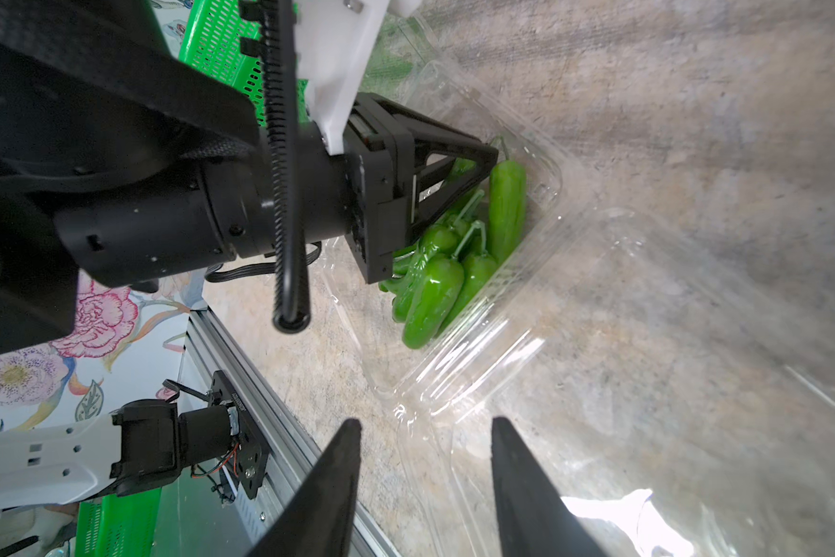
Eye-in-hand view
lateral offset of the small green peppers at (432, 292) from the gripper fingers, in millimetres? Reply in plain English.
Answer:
For the fingers to line up with the small green peppers at (432, 292), the hand should shift 3 millimeters right.
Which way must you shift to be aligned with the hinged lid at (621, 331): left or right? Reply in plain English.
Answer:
Aligning the TCP with the hinged lid at (621, 331) requires a shift to the right.
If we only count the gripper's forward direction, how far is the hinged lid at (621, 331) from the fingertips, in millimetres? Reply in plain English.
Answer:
Along the tool axis, the hinged lid at (621, 331) sits beyond the tool tip by 72 millimeters.
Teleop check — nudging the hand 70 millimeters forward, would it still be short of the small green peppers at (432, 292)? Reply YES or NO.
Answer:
YES.
